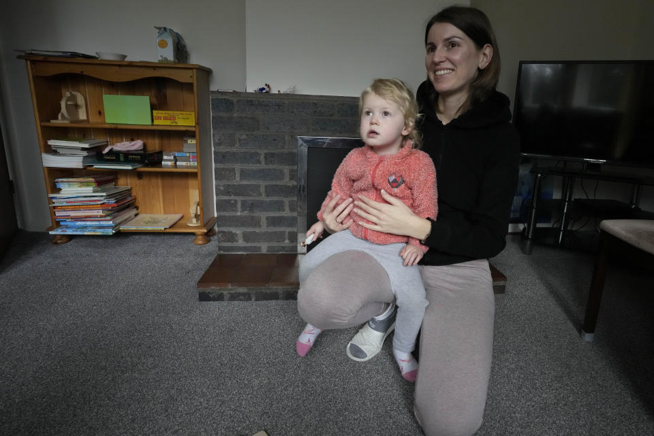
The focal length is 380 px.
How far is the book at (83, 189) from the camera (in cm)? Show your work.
Opposite edges: (59, 192), (115, 186)
Actual size ≈ 34.1 cm
Apparent size = √((115 - 59)² + (192 - 186)²) = 56 px
Depth = focal length × actual size / apparent size = 380 × 34.1 / 56 = 231.4 cm
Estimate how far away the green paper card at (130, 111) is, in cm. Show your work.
Opposite edges: (103, 109), (151, 110)
Actual size ≈ 29.4 cm
Apparent size = √((151 - 103)² + (110 - 109)²) = 48 px
Depth = focal length × actual size / apparent size = 380 × 29.4 / 48 = 232.8 cm
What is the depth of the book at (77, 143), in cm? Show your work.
Opposite edges: (47, 144), (108, 143)
Actual size ≈ 36.4 cm
Apparent size = √((108 - 47)² + (144 - 143)²) = 61 px
Depth = focal length × actual size / apparent size = 380 × 36.4 / 61 = 226.8 cm
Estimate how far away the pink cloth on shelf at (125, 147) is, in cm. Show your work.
Opposite edges: (102, 150), (144, 146)
Actual size ≈ 26.7 cm
Apparent size = √((144 - 102)² + (150 - 146)²) = 42 px
Depth = focal length × actual size / apparent size = 380 × 26.7 / 42 = 241.6 cm
